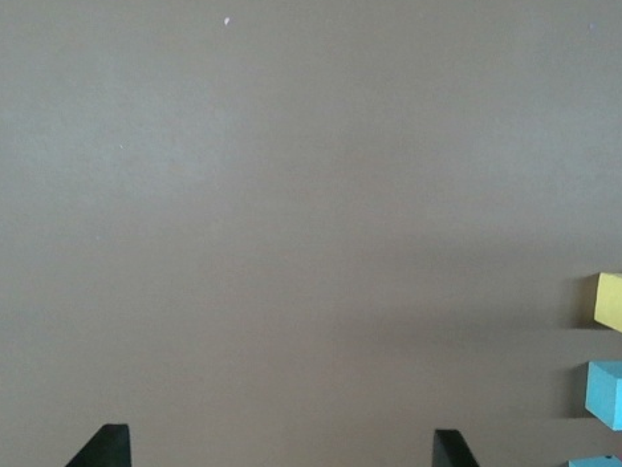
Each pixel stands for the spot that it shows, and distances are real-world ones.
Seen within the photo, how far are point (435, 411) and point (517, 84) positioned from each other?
0.398 metres

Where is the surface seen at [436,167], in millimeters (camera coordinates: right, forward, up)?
(145, 595, 75)

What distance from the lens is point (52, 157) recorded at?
58.0 centimetres

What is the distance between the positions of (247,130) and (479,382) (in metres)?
0.409

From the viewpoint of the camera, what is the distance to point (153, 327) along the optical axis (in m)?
0.600

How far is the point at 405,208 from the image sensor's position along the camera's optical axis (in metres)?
0.598

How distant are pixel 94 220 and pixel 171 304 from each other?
129mm

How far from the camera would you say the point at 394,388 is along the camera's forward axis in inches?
24.21

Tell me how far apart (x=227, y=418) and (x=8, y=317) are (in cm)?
28.2

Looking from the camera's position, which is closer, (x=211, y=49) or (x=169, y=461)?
(x=211, y=49)

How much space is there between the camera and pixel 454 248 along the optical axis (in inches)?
23.75

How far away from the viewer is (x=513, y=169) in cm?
59.7

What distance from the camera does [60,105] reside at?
576mm

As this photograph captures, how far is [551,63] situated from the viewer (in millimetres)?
589

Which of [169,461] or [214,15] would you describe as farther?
[169,461]

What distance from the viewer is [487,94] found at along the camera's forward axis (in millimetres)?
590

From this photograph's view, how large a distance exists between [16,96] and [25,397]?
34.9 centimetres

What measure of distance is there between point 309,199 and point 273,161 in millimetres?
59

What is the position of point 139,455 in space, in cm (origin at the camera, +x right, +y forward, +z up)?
(-20.9, 61.3, -27.2)

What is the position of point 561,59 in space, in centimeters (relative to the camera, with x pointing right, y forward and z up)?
(28.4, 58.9, 19.7)
